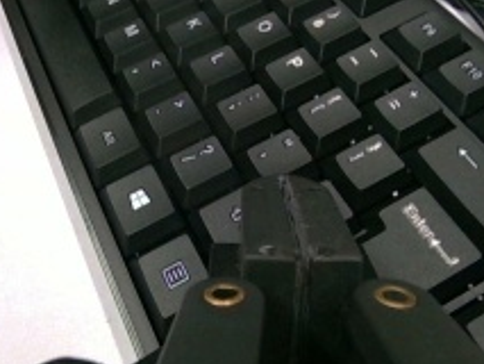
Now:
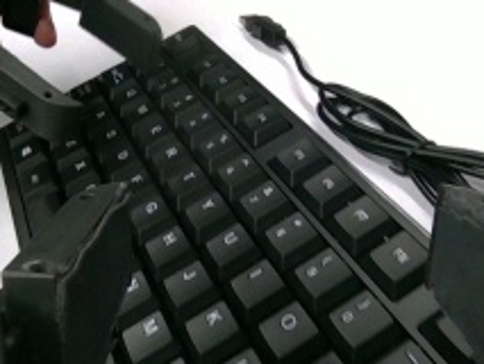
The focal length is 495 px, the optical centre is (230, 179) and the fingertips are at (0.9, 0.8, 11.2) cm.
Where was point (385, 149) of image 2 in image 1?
out of view
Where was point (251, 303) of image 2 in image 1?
[230, 13]
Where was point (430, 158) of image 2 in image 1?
out of view
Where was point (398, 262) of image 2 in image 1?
out of view
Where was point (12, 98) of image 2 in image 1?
out of view
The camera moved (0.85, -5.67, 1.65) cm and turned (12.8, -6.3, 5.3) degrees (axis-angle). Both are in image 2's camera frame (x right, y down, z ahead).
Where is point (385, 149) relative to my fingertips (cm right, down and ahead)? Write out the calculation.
Match in image 1: out of view, so can't triangulate
Depth by eye: about 19.6 cm
Right of the camera = (x - centre x) * depth / focal length = (385 - 230) * 19.6 / 495 = 6.1 cm
Down from the camera = (y - centre y) * depth / focal length = (149 - 179) * 19.6 / 495 = -1.2 cm
From the fingertips = (right, down, depth) - fingertips = (6.1, -1.2, 19.6) - (0.9, 0.8, 11.2) = (5.2, -2.0, 8.4) cm
Would the fingertips close on that exact spot? no
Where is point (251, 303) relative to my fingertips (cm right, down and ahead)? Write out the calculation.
Match in image 1: (230, 13)
Lens distortion: small
Without the rotation = (230, 13) rotated by (-12.8, 6.3, -5.3) degrees = (274, 127)
Shift in y = 127 - 303 = -176 px
Pixels from centre = 127 - 179 = -52 px
Depth = (focal length * move down - pixels from centre * move ahead) / shift = (495 * (-5.67) - (-52) * 1.65) / (-176) = (-2806.65 - (-85.8)) / (-176) = -2720.85 / (-176) = 15.5 cm
Right of the camera = (x - centre x) * depth / focal length = (251 - 230) * 15.5 / 495 = 0.7 cm
Down from the camera = (y - centre y) * depth / focal length = (303 - 179) * 15.5 / 495 = 3.9 cm
From the fingertips = (right, down, depth) - fingertips = (0.7, 3.9, 15.5) - (0.9, 0.8, 11.2) = (-0.2, 3.1, 4.3) cm
Would the fingertips close on that exact spot? no
